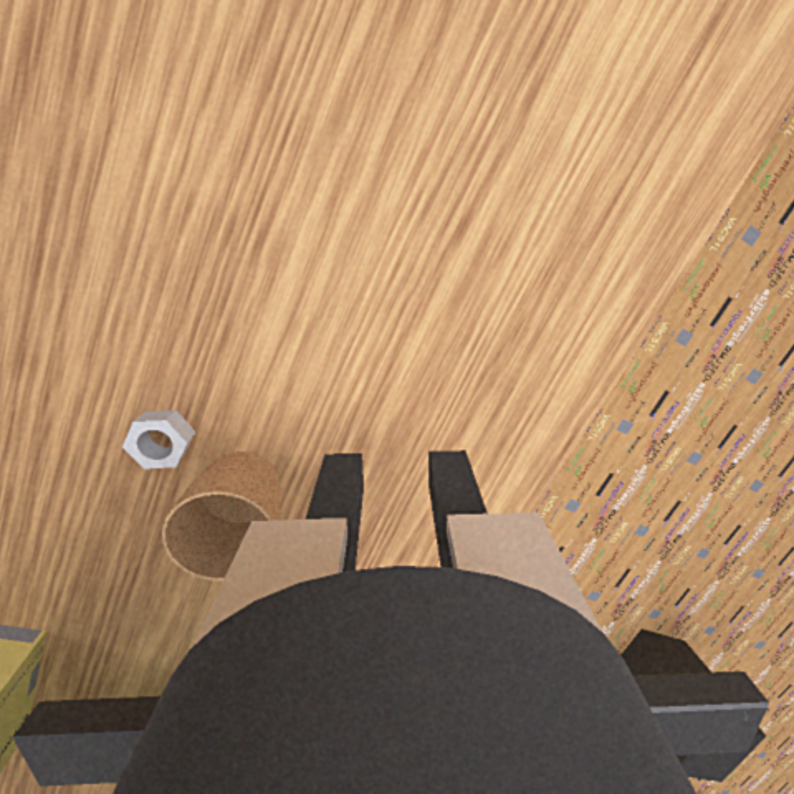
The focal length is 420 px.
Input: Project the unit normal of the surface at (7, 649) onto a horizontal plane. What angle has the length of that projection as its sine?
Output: 90 degrees
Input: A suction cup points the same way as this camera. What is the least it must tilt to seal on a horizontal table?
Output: 22 degrees
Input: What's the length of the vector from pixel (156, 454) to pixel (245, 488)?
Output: 5.9cm
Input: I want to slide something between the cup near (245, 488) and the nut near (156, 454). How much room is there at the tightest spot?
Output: 1.1cm
